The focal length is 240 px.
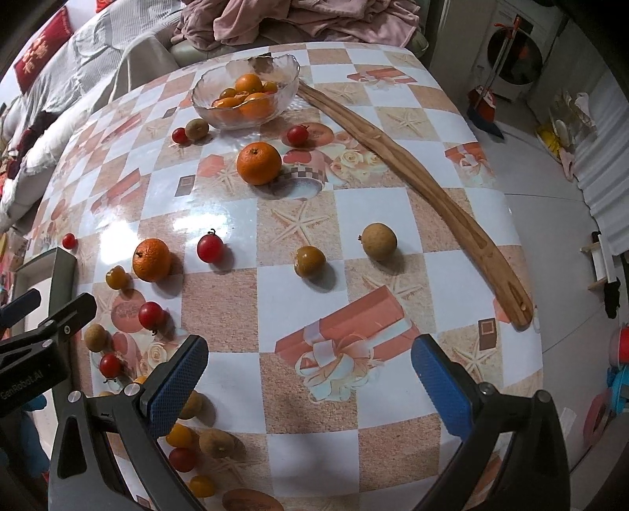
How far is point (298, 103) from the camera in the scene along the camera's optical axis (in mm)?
239

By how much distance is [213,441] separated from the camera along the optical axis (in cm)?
12.6

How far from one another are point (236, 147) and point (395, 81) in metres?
0.24

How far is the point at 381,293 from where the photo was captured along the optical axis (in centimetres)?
17.0

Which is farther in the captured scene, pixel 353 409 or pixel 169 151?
pixel 169 151

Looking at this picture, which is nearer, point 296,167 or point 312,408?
point 312,408

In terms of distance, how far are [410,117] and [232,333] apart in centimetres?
29.0

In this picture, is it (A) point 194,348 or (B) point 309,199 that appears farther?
(B) point 309,199

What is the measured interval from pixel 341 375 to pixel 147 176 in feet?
0.93

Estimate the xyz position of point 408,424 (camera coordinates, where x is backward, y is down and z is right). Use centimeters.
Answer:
(-13.9, 11.5, 7.4)

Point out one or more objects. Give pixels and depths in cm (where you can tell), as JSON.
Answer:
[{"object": "tiled floor", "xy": [550, 165]}, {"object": "long wooden stick", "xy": [413, 181], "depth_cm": 18.6}, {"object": "glass bowl", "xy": [208, 105]}]

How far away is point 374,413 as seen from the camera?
14.5cm

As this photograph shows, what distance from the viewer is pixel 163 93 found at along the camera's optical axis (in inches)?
11.14

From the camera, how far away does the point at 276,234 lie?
189 millimetres

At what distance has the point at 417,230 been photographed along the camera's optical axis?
0.18 m

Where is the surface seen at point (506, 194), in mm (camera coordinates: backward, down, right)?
(-820, -350, 941)

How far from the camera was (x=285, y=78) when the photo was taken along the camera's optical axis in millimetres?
232

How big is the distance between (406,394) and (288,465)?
103mm
